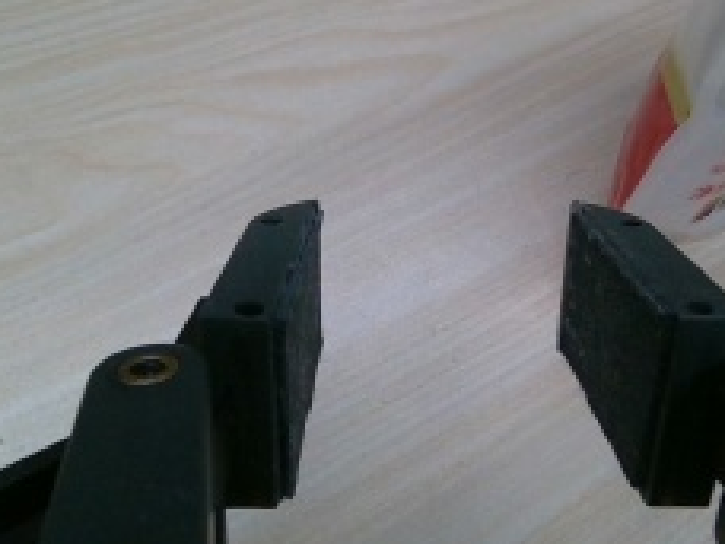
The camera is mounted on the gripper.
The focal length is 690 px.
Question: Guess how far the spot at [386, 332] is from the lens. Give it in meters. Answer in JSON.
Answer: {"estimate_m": 0.170}

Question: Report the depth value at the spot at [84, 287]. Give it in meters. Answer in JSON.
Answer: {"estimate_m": 0.171}

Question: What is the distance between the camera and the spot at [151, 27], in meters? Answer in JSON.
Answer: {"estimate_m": 0.222}

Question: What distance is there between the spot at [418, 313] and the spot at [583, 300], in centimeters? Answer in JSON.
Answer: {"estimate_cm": 7.3}

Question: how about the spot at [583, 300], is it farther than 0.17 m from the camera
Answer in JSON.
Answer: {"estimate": false}

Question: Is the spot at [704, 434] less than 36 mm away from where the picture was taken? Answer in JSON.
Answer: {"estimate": false}

